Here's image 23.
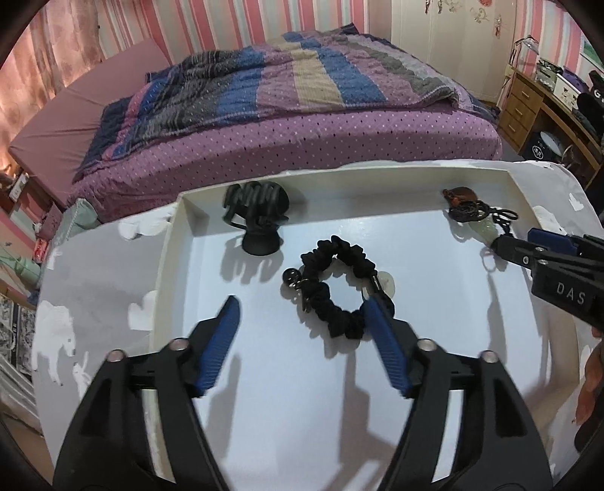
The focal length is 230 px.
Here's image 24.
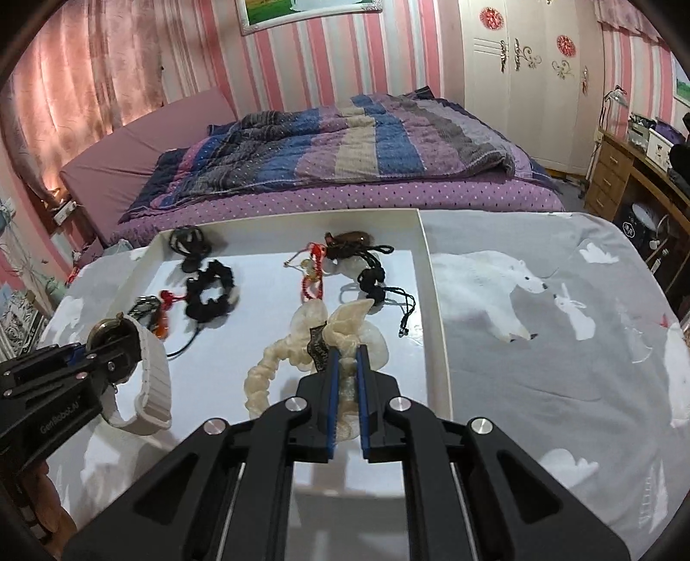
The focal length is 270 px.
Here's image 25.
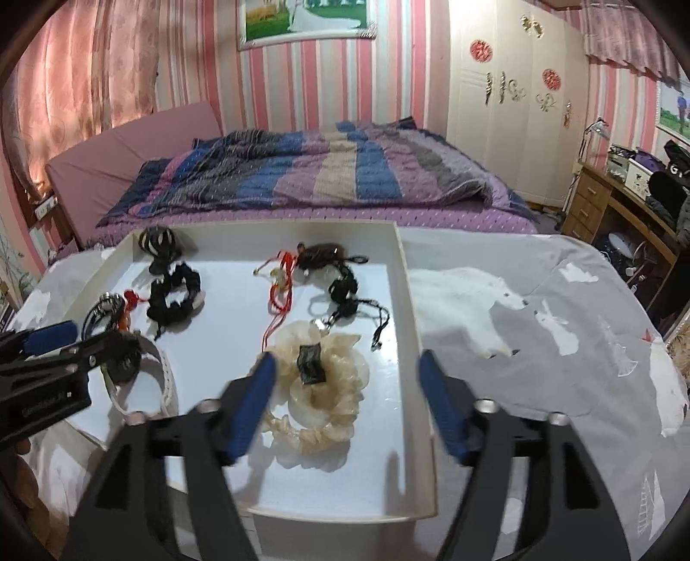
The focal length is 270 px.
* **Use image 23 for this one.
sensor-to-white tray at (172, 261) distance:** 6.1 in
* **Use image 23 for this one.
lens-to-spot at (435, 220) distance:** 7.2 in
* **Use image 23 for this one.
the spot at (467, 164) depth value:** 8.6 in
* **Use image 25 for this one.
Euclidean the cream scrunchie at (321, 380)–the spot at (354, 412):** 1.2 in
